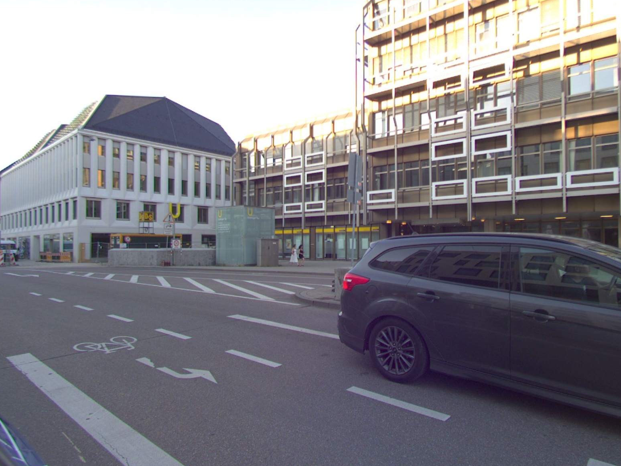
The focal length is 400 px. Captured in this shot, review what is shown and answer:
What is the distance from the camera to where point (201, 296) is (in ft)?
34.0

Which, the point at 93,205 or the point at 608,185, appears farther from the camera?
the point at 93,205

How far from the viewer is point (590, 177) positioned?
2095 cm

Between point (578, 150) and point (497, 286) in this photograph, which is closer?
point (497, 286)

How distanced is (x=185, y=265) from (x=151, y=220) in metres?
14.6

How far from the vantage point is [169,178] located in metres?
48.5

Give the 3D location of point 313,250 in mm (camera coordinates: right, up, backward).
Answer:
(269, -1573, -36704)

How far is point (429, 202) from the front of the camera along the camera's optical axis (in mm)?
26723

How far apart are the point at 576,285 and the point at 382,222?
2566cm

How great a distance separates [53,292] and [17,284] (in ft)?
14.1

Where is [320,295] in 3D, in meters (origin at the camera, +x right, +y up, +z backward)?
(0.25, -1.42, -9.38)

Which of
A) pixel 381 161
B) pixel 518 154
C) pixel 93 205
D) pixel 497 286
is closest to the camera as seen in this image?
pixel 497 286

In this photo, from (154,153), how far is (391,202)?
103 feet

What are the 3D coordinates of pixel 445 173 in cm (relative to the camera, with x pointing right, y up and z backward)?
(1081, 462, -3174)

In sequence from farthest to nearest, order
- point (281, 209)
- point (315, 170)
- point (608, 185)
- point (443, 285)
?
point (281, 209)
point (315, 170)
point (608, 185)
point (443, 285)

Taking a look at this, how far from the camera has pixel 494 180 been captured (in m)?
23.3

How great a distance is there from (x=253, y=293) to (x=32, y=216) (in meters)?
55.0

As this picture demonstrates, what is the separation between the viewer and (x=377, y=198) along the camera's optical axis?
96.2 feet

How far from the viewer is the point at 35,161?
174 feet

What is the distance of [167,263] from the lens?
1034 inches

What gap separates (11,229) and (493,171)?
223 feet

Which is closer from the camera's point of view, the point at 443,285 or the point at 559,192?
the point at 443,285

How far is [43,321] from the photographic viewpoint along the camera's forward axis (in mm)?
7471
